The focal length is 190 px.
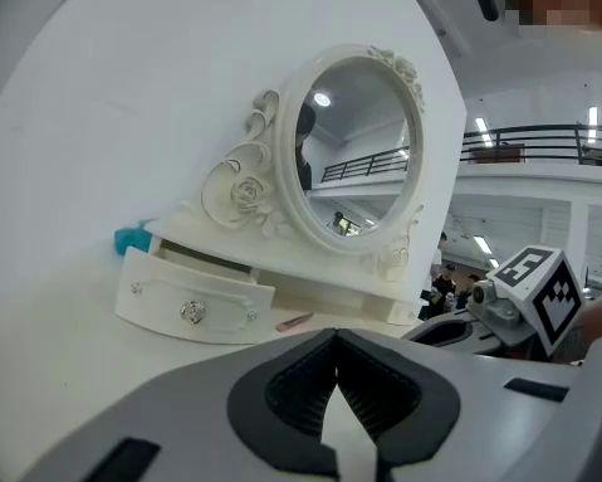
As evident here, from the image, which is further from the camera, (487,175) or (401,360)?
(487,175)

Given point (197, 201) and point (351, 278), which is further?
point (351, 278)

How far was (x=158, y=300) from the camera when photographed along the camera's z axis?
0.17 metres

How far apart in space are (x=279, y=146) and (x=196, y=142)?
0.582ft

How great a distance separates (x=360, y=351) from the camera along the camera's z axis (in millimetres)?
77

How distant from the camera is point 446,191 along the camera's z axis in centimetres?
72.8

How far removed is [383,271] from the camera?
0.58 meters

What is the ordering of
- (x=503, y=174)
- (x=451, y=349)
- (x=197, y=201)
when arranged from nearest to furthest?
(x=451, y=349)
(x=197, y=201)
(x=503, y=174)

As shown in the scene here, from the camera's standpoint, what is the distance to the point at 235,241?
0.39 m

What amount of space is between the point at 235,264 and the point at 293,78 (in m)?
0.43

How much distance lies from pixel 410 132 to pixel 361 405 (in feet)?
2.57

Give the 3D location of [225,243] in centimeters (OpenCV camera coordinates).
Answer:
(-15.2, 0.5, 37.9)

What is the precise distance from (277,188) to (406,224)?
0.45 metres

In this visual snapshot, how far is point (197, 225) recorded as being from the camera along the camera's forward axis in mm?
351

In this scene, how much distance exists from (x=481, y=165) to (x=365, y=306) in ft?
10.00

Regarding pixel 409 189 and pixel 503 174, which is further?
pixel 503 174

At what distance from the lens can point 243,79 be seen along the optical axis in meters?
0.36

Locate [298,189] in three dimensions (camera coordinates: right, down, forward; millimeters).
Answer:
(-7, -112, 409)

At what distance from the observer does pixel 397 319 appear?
47.8 centimetres

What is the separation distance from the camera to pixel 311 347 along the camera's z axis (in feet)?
0.28

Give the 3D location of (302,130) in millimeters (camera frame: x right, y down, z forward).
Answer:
(-3, -259, 410)

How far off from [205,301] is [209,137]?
1.139 feet

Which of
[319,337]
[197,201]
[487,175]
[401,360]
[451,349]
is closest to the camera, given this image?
[401,360]
